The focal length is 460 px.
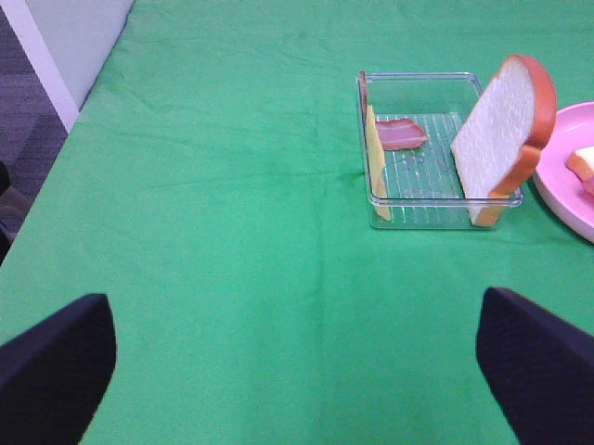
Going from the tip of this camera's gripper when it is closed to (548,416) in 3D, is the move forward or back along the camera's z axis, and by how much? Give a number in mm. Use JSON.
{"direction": "back", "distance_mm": 28}

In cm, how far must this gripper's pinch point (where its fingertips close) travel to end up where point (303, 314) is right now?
27.3

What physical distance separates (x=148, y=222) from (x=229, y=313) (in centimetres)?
13.2

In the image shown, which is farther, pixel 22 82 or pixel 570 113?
pixel 22 82

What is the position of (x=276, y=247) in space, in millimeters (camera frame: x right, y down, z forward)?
(-18, 43, 429)

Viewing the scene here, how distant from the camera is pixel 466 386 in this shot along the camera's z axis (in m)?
0.346

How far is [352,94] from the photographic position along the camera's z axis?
0.577 m

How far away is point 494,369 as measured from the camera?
0.374ft

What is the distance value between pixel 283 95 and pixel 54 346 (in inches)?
20.15

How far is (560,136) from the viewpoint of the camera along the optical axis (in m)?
0.501

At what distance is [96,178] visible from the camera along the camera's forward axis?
490 millimetres

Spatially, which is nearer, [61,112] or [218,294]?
[218,294]

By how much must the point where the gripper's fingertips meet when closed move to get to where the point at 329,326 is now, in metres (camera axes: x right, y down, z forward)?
(0.029, 0.071, 0.258)

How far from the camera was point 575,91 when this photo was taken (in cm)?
57.1

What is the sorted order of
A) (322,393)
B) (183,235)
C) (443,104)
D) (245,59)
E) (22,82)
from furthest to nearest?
(22,82) > (245,59) > (443,104) > (183,235) > (322,393)

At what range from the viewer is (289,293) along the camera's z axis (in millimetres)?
399

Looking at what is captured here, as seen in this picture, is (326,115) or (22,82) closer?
(326,115)

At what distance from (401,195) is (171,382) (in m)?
0.275

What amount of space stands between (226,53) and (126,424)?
479 mm

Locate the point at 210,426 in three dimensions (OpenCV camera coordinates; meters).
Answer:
(-0.061, 0.162, 0.332)

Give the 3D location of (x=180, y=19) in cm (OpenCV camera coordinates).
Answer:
(-17.4, -27.8, 70.0)

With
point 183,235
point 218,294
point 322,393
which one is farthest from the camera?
point 183,235

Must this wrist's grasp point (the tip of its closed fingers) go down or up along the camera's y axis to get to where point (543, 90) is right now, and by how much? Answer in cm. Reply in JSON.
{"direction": "up", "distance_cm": 11.9}

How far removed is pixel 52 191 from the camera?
1.571 ft

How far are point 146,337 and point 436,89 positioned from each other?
411mm

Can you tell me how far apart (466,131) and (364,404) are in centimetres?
28.5

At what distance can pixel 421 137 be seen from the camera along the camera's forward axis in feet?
1.673
